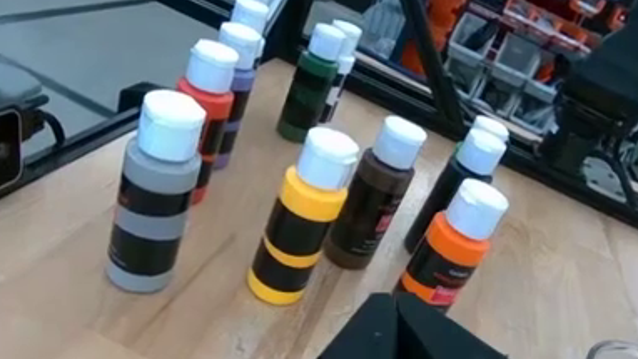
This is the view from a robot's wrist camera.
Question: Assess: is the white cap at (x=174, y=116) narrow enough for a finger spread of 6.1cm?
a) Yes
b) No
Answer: a)

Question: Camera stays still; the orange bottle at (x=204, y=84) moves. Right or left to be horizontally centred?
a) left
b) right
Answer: b)

